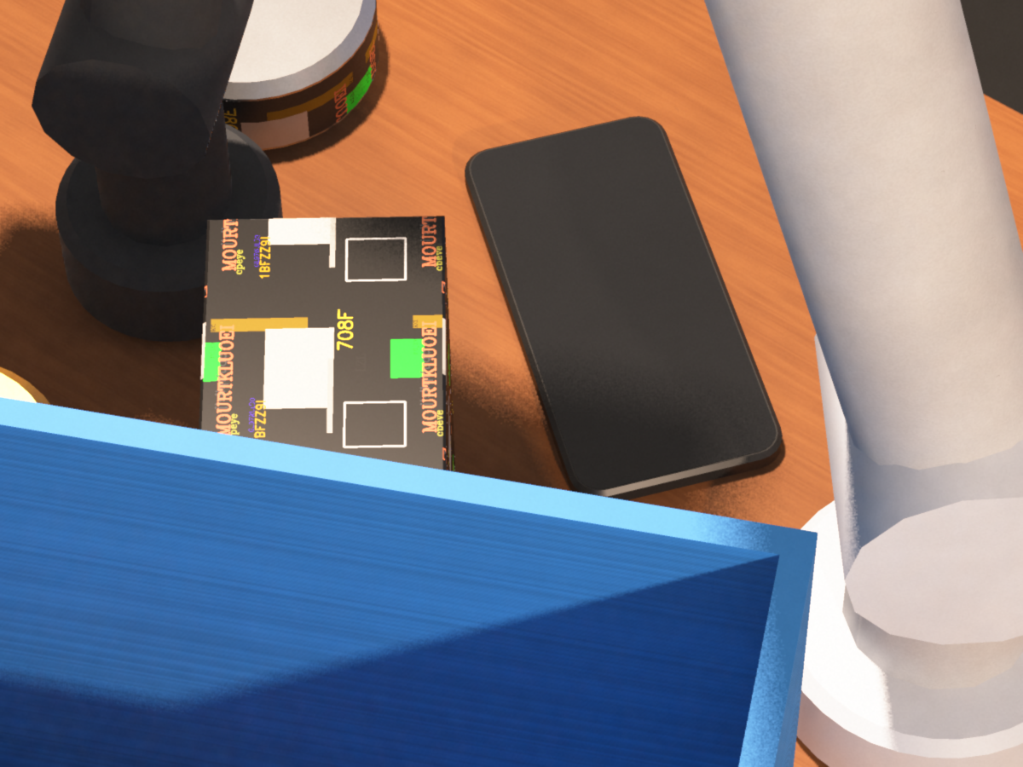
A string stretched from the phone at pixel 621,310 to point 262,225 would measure 19.9 centimeters.
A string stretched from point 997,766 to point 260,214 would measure 29.5 centimeters.
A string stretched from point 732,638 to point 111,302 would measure 32.9 centimeters.
